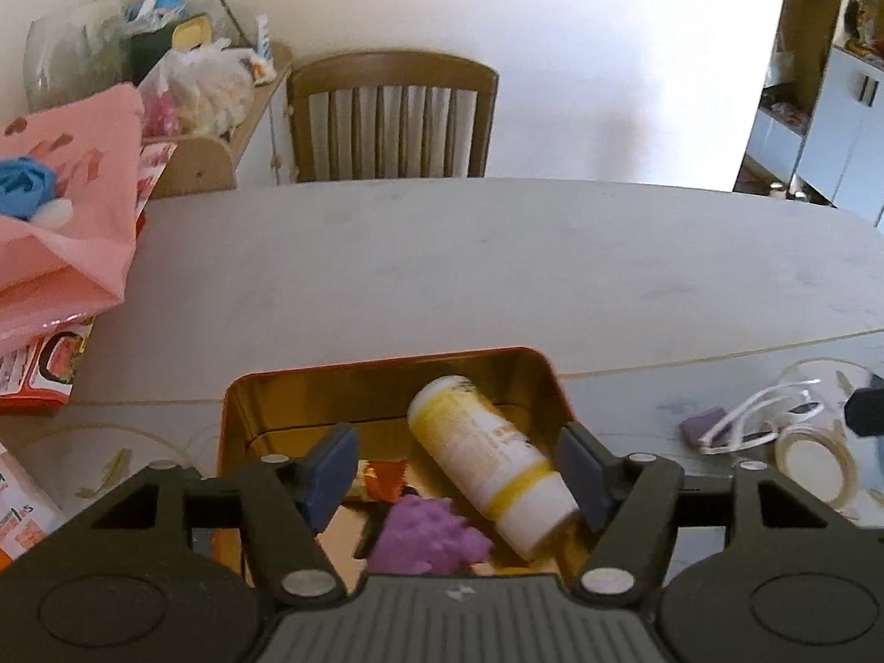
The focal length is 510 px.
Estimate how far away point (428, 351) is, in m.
0.372
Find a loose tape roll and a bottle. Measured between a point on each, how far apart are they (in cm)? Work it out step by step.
Loose tape roll: at (815, 460), depth ≈ 28.1 cm
Bottle: at (499, 464), depth ≈ 24.1 cm
Difference in the image plane ≈ 23.3 cm
Depth difference = 28.1 - 24.1 = 4.0 cm
Straight-line distance = √(difference in the image plane² + depth difference²) = √(23.3² + 4.0²) = 23.6 cm
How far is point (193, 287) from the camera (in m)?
0.410
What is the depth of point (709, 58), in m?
1.134
